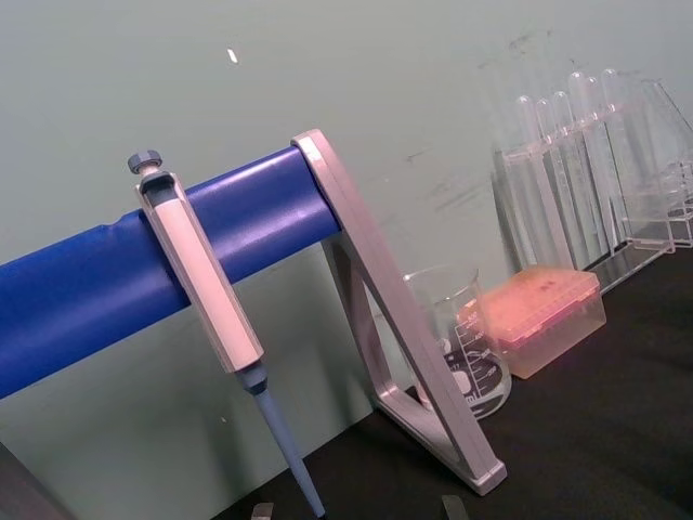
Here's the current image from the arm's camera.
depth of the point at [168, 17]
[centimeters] 38.5 centimeters or so.
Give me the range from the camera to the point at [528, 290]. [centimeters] It's about 45.8 centimeters away.
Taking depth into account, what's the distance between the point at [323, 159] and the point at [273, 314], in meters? About 0.205 meters apart.
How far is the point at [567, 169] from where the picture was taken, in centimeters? Roughly 52.6 centimeters from the viewpoint.
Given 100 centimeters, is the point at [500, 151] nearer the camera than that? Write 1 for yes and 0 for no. 1
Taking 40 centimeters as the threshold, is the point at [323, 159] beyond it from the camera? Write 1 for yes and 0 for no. 0
